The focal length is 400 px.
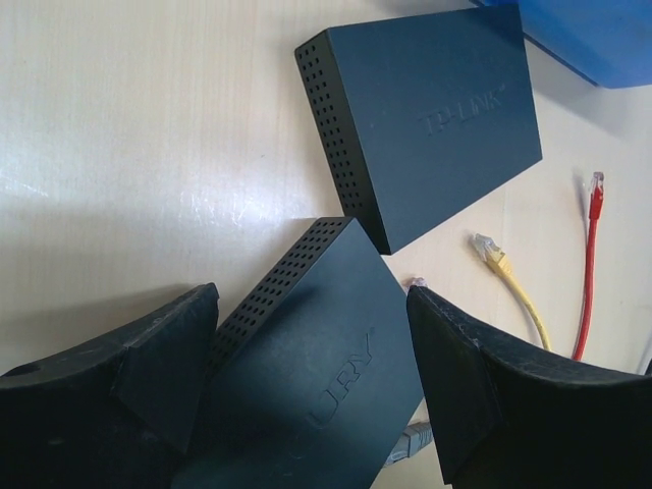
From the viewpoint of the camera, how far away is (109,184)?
13.2 cm

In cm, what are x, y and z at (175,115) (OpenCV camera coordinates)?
(-5.6, -4.9, 14.5)

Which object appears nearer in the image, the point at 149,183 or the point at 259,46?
the point at 149,183

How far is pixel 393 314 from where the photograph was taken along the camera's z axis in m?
0.182

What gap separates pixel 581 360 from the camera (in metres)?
0.380

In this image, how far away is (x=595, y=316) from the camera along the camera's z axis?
0.398 metres

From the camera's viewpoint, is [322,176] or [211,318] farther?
[322,176]

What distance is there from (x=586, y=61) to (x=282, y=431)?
35.8 cm

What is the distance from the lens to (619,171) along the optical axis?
1.398ft

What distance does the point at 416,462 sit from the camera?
0.235 metres

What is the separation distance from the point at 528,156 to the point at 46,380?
26.8cm

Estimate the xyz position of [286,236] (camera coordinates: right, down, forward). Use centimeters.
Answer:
(-1.8, -0.6, 17.5)

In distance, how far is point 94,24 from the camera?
128 mm

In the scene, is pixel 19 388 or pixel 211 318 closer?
pixel 19 388

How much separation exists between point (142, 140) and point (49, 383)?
99 mm

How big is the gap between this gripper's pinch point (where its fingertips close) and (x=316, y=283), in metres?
0.005

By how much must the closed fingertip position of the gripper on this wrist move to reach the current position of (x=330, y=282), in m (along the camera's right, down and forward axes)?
(0.007, -0.003, 0.008)

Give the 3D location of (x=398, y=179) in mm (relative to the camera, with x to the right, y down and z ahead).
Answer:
(32, -32, 181)

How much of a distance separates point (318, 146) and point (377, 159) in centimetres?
2.9

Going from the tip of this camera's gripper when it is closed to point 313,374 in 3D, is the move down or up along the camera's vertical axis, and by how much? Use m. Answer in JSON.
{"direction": "down", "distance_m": 0.032}

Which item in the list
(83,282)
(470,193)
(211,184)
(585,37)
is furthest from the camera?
(585,37)

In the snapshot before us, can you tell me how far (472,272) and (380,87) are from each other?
0.144 m

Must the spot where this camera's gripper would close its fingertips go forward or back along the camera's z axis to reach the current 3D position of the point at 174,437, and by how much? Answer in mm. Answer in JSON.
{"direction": "back", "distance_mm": 42}

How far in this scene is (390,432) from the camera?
7.32 inches

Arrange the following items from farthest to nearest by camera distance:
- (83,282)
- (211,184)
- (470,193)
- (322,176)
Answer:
(470,193)
(322,176)
(211,184)
(83,282)

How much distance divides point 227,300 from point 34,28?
10.7 cm

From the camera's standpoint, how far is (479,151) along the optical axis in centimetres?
21.9
